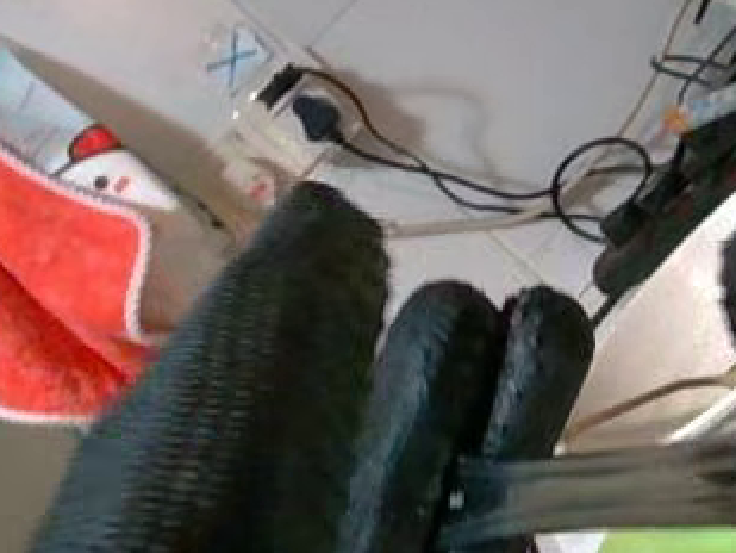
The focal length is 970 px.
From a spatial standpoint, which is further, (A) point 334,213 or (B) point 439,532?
(B) point 439,532

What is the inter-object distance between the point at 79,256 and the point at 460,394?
26.60 inches

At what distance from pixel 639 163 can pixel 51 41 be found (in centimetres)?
52.7

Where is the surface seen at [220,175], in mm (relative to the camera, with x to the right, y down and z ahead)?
(-126, -90, 842)

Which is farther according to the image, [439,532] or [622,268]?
[622,268]

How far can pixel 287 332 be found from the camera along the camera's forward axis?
0.073 meters

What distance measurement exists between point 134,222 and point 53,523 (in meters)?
0.695

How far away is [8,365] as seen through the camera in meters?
0.800

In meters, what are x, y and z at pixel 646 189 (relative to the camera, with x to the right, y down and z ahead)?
(0.204, -0.063, 0.673)

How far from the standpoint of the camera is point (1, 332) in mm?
800

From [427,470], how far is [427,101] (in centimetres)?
74.0

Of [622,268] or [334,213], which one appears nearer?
[334,213]

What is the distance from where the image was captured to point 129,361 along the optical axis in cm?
79.2

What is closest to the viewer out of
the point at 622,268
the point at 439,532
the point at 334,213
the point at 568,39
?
the point at 334,213

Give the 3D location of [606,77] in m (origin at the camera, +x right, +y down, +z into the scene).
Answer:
(0.215, -0.180, 0.828)

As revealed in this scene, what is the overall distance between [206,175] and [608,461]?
2.533 ft

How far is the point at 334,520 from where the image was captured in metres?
0.069

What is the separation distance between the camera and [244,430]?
0.216ft

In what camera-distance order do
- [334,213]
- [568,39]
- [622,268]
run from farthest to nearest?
[568,39]
[622,268]
[334,213]

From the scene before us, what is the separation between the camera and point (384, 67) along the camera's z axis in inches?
32.94

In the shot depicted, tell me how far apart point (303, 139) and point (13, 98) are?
0.795 feet

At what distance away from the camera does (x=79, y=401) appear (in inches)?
31.54

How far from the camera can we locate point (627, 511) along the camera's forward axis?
92 mm
